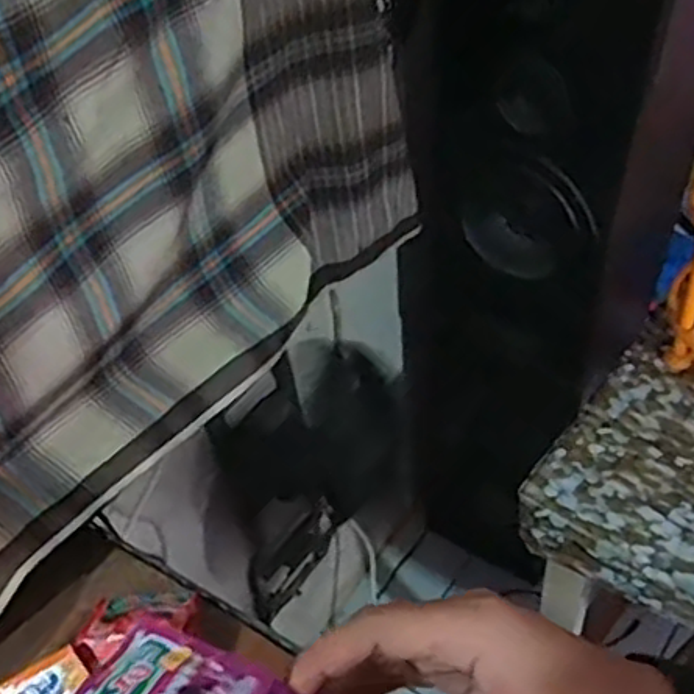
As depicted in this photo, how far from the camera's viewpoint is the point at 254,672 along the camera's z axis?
337 mm

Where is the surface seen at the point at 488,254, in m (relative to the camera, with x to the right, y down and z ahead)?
(0.189, -0.119, 1.201)

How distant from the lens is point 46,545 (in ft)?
2.187

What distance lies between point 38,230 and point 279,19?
262 millimetres

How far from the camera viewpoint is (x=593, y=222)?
103.6 cm

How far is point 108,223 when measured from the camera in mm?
668

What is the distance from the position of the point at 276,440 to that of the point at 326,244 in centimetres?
38.8

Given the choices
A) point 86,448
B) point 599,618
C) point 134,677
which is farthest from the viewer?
point 599,618

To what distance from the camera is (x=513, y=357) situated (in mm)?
1321

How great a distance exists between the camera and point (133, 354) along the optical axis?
0.758m

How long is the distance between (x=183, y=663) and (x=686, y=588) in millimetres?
651

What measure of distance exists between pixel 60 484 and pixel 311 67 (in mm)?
392

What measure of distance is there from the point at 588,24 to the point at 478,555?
1127mm

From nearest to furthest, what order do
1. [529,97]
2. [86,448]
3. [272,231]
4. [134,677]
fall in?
1. [134,677]
2. [86,448]
3. [272,231]
4. [529,97]

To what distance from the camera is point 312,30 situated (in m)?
0.759

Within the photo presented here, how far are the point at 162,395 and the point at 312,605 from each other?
3.261ft

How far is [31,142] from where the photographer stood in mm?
583

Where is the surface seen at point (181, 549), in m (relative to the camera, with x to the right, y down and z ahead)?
(-0.199, 0.246, 1.087)

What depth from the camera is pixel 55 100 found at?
1.925ft

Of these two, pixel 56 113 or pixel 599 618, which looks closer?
pixel 56 113

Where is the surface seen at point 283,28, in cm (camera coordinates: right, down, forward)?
(-4.8, -24.7, 74.6)

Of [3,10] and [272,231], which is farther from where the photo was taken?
[272,231]

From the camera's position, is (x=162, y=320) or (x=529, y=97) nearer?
(x=162, y=320)
